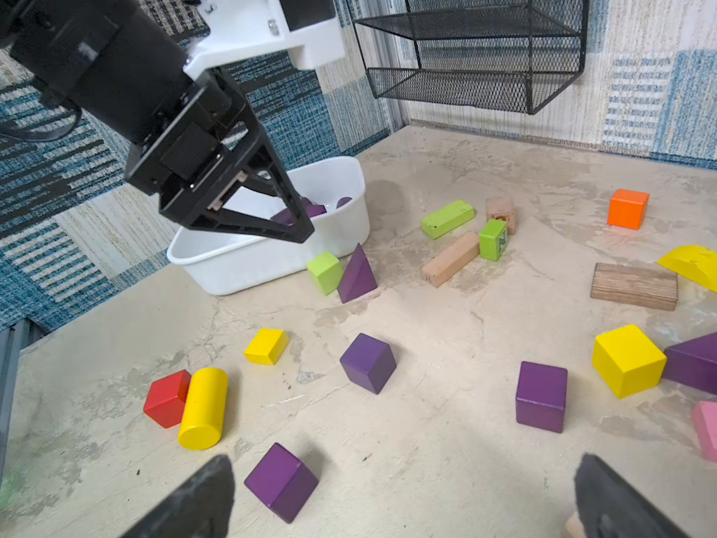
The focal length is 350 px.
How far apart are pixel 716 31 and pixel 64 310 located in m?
0.926

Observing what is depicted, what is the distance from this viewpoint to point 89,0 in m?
0.178

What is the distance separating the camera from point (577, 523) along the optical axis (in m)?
0.166

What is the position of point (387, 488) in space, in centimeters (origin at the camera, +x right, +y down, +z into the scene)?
(2.0, 13.7, 22.7)

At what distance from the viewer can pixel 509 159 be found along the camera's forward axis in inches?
19.81

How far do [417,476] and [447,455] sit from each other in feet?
0.080

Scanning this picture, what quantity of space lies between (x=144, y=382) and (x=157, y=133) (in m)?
0.279

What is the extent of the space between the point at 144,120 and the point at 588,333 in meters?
0.324

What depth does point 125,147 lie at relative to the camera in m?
0.579

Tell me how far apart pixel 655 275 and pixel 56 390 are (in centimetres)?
61.0

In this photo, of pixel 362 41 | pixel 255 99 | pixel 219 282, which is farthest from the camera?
pixel 362 41

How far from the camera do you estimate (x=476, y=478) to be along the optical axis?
21.2 centimetres

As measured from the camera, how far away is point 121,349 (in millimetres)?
446

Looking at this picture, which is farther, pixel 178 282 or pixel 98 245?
pixel 98 245

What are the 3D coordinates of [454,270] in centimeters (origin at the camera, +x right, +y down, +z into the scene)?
(10.2, 0.1, 35.5)

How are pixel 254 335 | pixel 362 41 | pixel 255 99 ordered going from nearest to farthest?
pixel 254 335
pixel 255 99
pixel 362 41

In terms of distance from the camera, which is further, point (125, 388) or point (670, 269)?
point (125, 388)

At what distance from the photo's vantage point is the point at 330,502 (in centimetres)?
23.4

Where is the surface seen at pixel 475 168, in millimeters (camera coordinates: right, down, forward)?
(181, -144, 518)

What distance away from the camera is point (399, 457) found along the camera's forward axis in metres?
0.240

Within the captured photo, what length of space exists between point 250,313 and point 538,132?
1.663 ft

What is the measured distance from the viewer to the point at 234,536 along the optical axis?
0.788 ft
